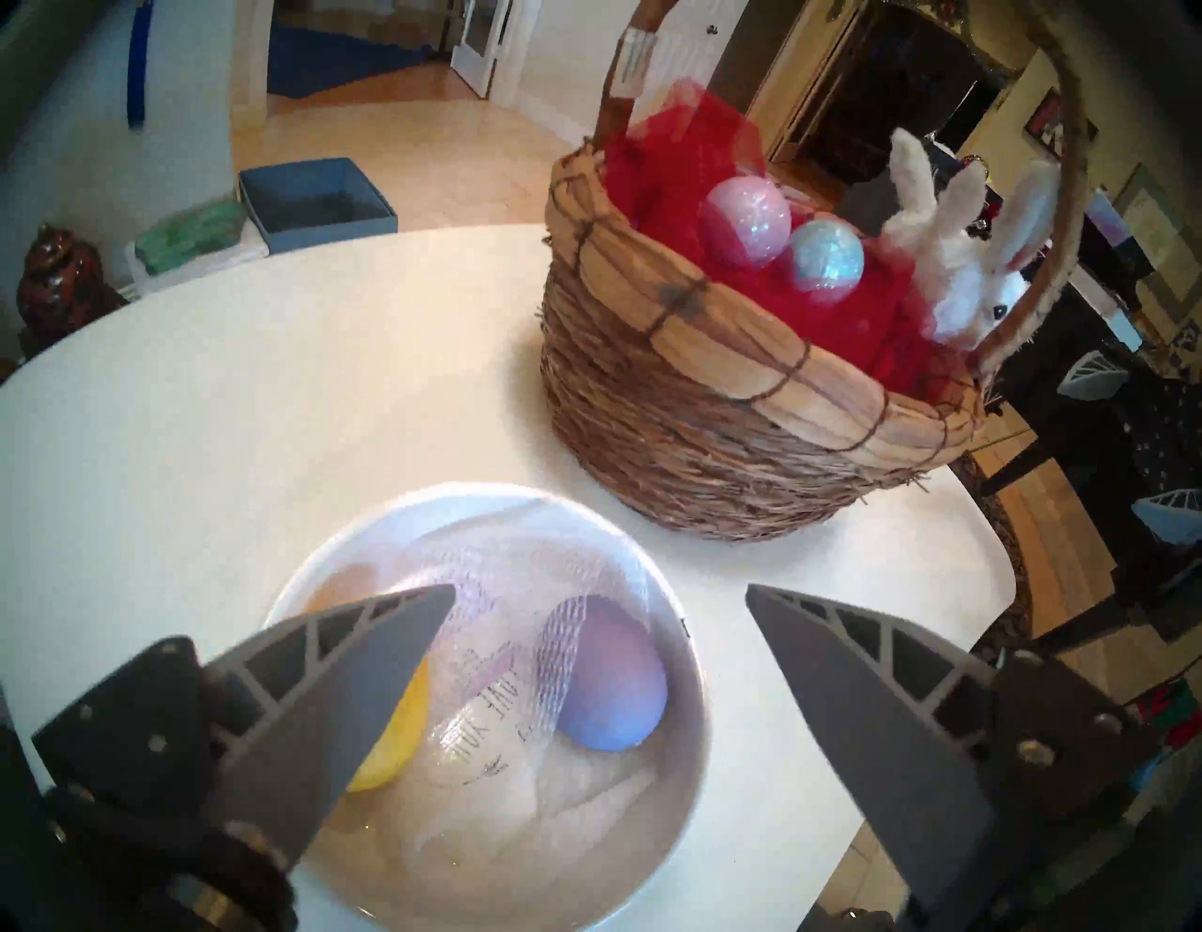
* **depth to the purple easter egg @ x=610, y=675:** 15 cm
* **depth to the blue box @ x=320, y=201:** 120 cm
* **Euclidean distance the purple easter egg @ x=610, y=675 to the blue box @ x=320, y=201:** 158 cm
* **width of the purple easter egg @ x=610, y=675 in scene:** 3 cm
